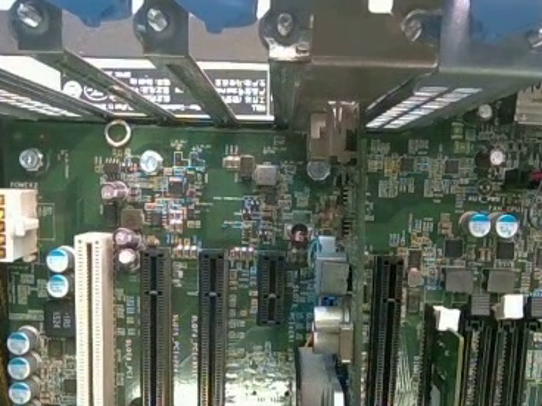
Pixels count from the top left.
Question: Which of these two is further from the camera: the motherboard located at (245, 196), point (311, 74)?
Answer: The motherboard located at (245, 196)

